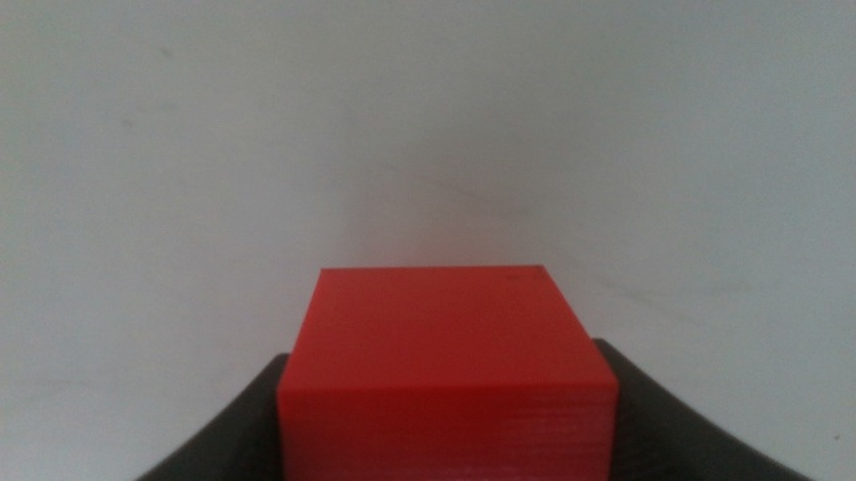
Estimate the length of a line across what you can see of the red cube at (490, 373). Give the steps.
Actual span ≈ 5.2 cm
Endpoints: (284, 373), (611, 373)
Span in pixels = 611 - 284 = 327 px
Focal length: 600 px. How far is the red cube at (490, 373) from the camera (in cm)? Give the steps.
Depth = focal length · actual span / span in pixels = 600 · 5.2 / 327 = 9.5 cm
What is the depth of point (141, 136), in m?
0.15
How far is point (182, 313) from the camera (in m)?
0.16
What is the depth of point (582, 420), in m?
0.10
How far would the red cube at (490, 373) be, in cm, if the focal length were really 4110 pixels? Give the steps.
Depth = focal length · actual span / span in pixels = 4110 · 5.2 / 327 = 65.4 cm
